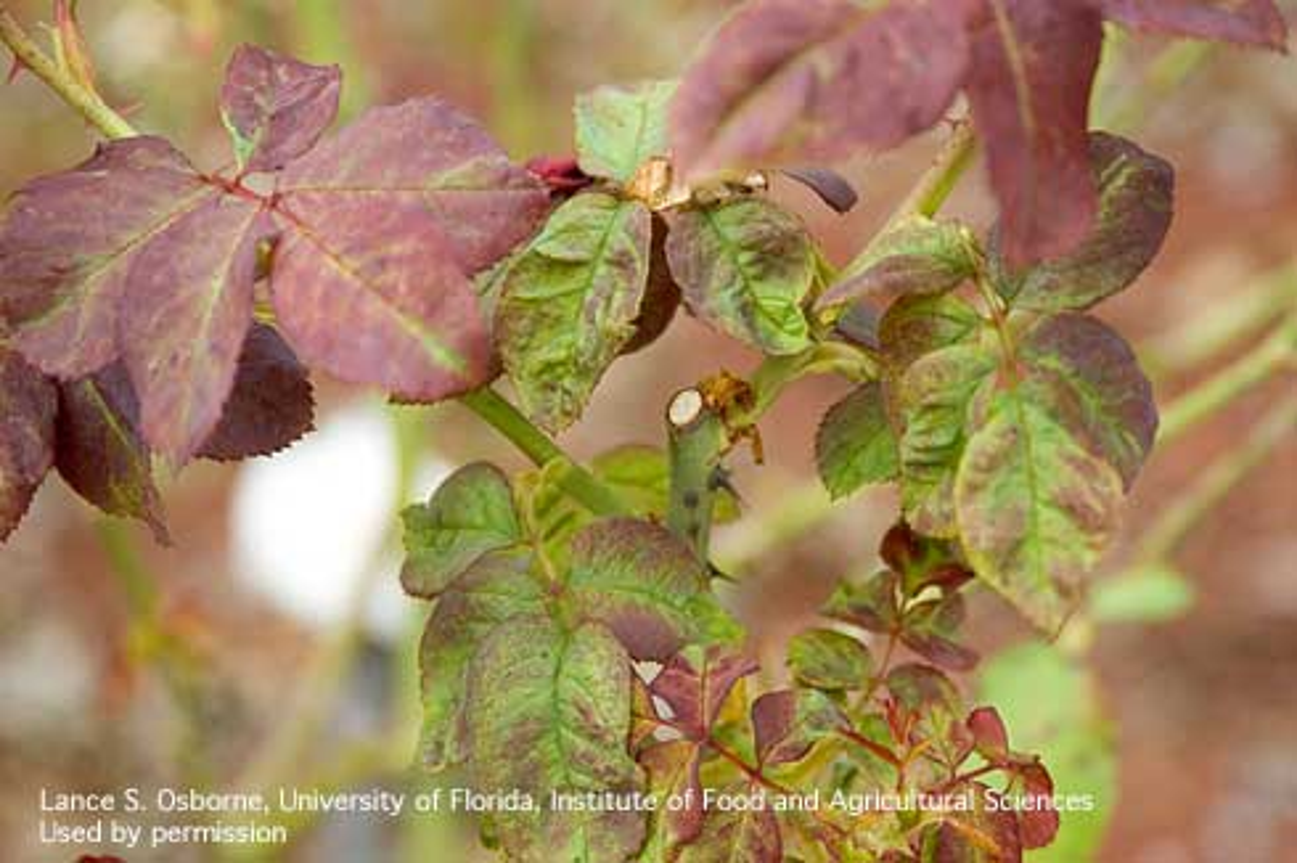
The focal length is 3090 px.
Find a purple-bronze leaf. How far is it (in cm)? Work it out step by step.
Location: (191, 321)
Edges: (162, 454), (221, 197)
Apparent size = sqrt((221 - 162)**2 + (454 - 197)**2) = 264 px
Real size ~ 4.8 cm
Depth = focal length * real size / apparent size = 3090 * 4.8 / 264 = 56.2 cm
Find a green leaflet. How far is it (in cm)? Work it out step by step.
Location: (1033, 504)
Edges: (1020, 385), (1052, 631)
Apparent size = sqrt((1052 - 1020)**2 + (631 - 385)**2) = 248 px
Real size ~ 4.5 cm
Depth = focal length * real size / apparent size = 3090 * 4.5 / 248 = 56.1 cm
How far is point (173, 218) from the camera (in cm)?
58.1
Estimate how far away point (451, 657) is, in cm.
63.1
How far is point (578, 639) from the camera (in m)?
0.616
